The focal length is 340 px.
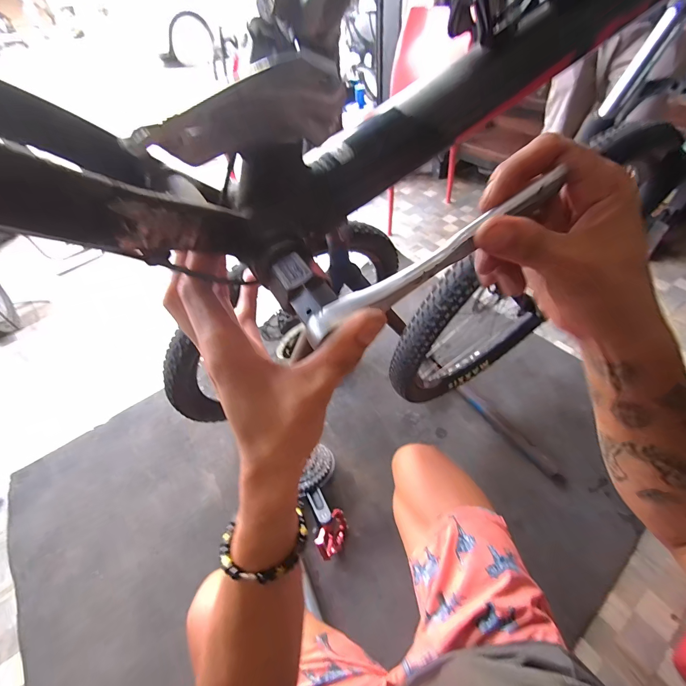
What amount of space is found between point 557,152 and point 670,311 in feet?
5.279

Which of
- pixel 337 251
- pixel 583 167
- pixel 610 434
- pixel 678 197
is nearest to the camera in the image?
pixel 583 167

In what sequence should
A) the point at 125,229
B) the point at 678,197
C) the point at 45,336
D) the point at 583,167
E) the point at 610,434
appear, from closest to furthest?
the point at 125,229 < the point at 583,167 < the point at 610,434 < the point at 678,197 < the point at 45,336

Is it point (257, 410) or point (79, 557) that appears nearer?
point (257, 410)

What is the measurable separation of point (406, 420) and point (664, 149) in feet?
2.722

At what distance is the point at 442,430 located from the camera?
1060 millimetres

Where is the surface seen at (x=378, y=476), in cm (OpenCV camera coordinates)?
(10.5, 39.8, 100.3)

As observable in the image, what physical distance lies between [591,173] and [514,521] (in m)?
0.988

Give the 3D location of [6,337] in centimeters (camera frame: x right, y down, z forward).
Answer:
(-156.3, -2.4, 156.0)

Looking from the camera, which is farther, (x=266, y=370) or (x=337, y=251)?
(x=337, y=251)

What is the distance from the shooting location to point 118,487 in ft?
3.472

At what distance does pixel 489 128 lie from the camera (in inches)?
72.84

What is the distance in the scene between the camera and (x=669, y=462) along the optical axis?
262 mm

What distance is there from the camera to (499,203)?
18.8 cm

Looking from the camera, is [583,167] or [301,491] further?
[301,491]

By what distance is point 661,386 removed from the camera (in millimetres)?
225

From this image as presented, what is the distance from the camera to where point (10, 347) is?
1.548m

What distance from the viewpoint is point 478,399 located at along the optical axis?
3.554 feet

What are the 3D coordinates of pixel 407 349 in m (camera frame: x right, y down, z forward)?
(0.111, 0.012, 0.577)

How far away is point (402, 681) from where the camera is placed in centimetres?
46.6

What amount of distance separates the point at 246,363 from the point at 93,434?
4.220 feet

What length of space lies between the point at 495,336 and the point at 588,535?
54.6 cm

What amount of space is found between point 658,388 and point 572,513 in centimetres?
85.9
